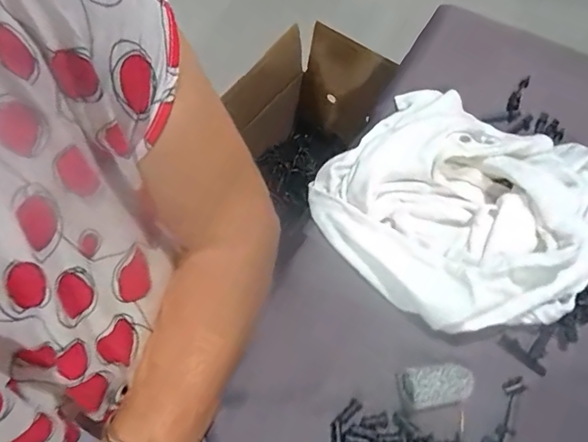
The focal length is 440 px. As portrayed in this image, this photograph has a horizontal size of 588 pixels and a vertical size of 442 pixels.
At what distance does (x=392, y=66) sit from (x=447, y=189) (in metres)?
0.460

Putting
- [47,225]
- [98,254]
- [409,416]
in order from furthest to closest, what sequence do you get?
[409,416], [98,254], [47,225]

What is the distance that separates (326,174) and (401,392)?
0.569 ft

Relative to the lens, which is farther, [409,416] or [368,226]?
[368,226]

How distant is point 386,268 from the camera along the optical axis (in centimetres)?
33.0

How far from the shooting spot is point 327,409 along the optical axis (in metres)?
0.302

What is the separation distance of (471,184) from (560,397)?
15.8 centimetres

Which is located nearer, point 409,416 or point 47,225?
point 47,225

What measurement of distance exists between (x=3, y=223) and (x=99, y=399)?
0.122 meters

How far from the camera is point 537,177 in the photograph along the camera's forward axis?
1.046 feet

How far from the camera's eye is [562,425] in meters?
0.301

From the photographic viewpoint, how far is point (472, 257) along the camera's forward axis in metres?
0.312

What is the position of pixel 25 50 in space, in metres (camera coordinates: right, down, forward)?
(-0.097, -0.061, 0.157)

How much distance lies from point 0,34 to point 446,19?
1.545 feet

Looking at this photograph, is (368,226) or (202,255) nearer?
(202,255)

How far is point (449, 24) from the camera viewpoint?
49.6 centimetres

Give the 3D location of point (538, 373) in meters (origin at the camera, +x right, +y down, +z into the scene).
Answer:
(0.170, 0.105, 0.315)

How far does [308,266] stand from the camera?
34.2 centimetres

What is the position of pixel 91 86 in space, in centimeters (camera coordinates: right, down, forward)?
(-8.2, -5.5, 17.7)

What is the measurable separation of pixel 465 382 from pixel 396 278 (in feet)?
0.261

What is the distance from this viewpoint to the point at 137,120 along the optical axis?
19.9cm

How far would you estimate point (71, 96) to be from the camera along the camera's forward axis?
0.580 feet

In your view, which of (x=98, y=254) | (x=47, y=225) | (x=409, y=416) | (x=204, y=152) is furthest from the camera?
(x=409, y=416)
